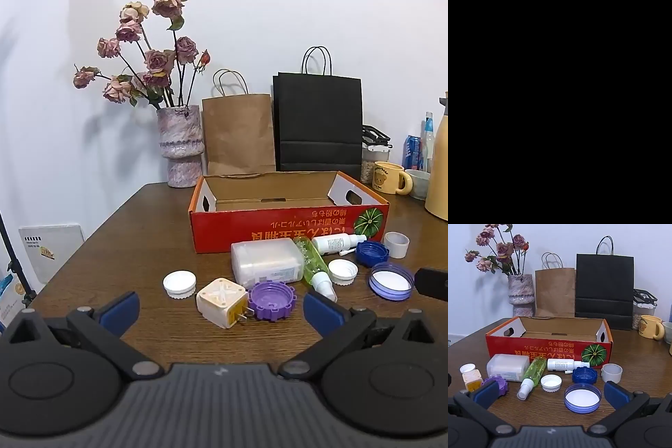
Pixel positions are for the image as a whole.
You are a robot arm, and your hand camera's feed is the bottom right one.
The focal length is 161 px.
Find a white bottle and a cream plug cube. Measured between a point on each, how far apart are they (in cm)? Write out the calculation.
White bottle: pixel (564, 364), depth ≈ 36.3 cm
Cream plug cube: pixel (472, 379), depth ≈ 29.1 cm
Difference across the image ≈ 19.2 cm
Depth difference = 36.3 - 29.1 = 7.2 cm
Total distance = sqrt(difference across the image^2 + depth difference^2) = sqrt(19.2^2 + 7.2^2) = 20.5 cm
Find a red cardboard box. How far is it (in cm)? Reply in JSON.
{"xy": [551, 348], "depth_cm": 38.3}
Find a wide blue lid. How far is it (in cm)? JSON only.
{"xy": [583, 397], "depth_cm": 28.4}
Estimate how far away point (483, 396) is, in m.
0.096
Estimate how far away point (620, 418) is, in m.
0.062
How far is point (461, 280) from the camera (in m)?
0.947
